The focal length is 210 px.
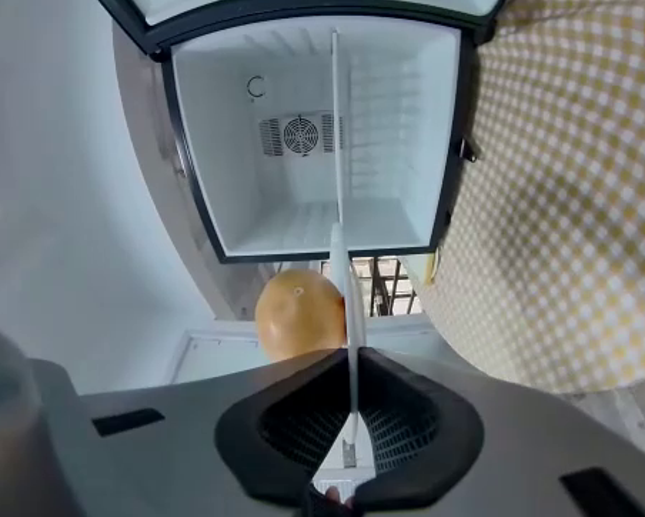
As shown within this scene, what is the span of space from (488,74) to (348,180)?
387 mm

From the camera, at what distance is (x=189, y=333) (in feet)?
6.005

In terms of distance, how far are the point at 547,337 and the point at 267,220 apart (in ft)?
1.851

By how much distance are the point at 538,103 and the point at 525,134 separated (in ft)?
0.140

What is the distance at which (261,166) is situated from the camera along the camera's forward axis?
52.2cm

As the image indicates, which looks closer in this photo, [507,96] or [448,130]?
[507,96]

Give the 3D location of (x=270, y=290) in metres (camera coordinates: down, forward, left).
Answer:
(0.020, 0.135, 0.032)

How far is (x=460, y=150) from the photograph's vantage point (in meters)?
0.287

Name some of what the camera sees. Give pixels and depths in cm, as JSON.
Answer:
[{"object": "fridge", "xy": [320, 189], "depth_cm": 56.2}]

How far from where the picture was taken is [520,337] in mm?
217

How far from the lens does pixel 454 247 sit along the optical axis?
1.262 ft

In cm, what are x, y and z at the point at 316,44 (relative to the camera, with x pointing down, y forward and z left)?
(-34.8, 26.5, 2.6)

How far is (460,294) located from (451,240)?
11.4cm

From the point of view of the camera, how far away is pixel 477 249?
0.309m

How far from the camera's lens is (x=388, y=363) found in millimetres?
89

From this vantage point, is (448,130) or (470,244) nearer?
(448,130)

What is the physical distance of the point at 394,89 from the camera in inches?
15.06
